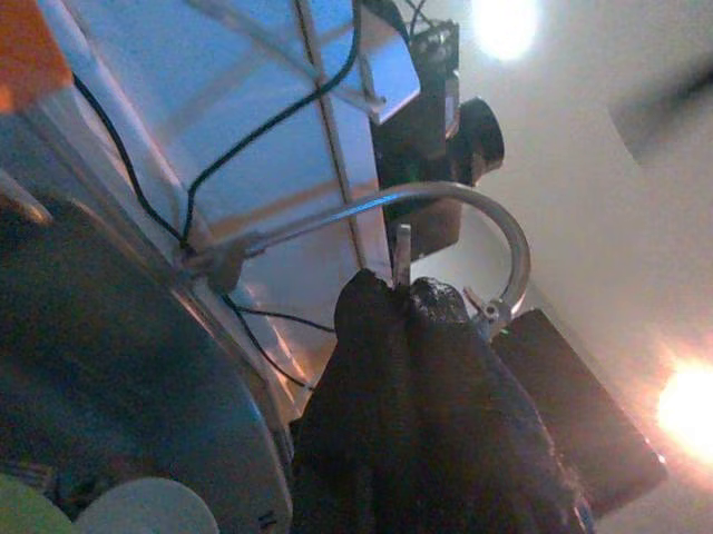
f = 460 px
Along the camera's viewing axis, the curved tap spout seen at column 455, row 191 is 466 mm out.
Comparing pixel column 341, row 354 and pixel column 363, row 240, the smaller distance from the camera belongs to pixel column 341, row 354.
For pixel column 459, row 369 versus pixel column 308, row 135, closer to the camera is pixel column 459, row 369.
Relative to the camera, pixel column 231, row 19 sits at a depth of 338 mm.
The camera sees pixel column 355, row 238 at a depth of 591 mm.
